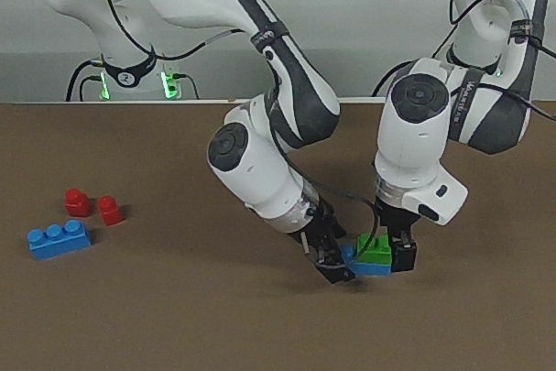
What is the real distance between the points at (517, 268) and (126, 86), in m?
0.94
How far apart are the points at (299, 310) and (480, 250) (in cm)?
35.4
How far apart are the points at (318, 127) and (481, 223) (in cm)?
43.8
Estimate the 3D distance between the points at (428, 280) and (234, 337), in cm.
35.0
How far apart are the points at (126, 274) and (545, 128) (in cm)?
90.5
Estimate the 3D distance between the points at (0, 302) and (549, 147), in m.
1.08
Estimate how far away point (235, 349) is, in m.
0.92
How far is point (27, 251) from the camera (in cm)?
99.7
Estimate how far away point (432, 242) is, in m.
1.04
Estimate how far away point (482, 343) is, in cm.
92.8
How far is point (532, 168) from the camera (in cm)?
114.0
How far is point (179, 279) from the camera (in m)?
0.99
